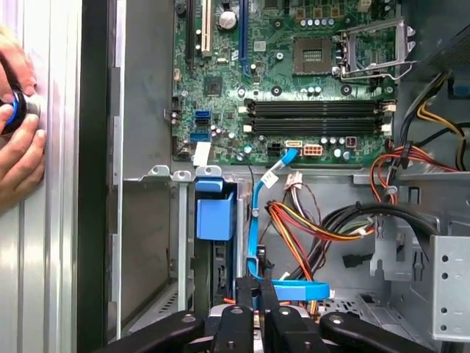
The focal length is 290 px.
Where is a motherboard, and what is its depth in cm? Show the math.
Pixel: (275, 75)
Edges: (173, 83), (395, 83)
Size in pixels = 395 - 173 = 222 px
Real size ~ 24.8 cm
Distance from the camera = focal length * real size / size in pixels = 290 * 24.8 / 222 = 32.4 cm
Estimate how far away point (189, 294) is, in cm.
20.2
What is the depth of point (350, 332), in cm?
10.0
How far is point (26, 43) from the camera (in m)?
0.387
